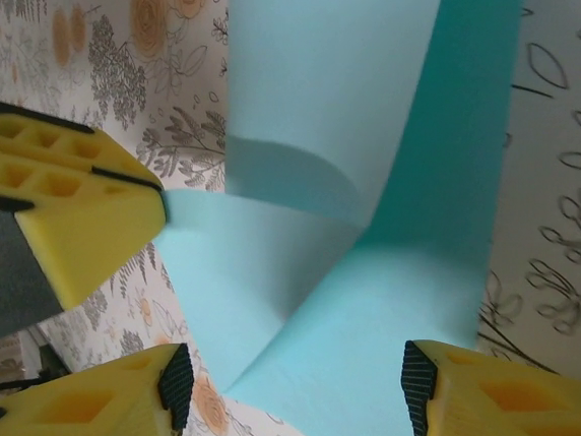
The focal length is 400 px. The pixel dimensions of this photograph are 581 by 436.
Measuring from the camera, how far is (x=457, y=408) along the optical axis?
6.7cm

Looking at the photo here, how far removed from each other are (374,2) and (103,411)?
0.358ft

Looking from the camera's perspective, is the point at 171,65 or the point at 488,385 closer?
the point at 488,385

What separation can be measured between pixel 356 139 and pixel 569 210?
55mm

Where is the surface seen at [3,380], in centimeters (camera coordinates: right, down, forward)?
(-48.6, 27.5, 67.5)

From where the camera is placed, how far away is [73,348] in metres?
0.41

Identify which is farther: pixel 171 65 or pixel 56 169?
pixel 171 65

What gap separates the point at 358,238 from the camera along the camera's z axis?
0.12m

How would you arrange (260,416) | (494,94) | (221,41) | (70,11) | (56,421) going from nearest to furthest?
(56,421)
(494,94)
(221,41)
(260,416)
(70,11)

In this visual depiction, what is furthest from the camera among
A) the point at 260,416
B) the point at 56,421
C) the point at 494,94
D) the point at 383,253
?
the point at 260,416

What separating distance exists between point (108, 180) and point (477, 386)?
11.0cm

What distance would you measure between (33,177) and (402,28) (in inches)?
4.22

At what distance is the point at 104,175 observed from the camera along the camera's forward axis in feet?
0.40

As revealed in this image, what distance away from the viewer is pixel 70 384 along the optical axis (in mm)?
72

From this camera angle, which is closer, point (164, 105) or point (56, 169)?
point (56, 169)

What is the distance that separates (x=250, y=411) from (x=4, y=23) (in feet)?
1.56

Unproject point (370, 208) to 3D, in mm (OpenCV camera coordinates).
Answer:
(23, -3, 114)

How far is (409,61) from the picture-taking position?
0.322ft

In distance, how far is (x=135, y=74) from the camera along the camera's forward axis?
0.689 ft

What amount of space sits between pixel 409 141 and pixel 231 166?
7.9cm

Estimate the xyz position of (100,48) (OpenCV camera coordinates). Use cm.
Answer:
(-11.7, -10.4, 23.9)

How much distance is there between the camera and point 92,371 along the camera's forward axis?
76mm

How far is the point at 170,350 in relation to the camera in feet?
0.28
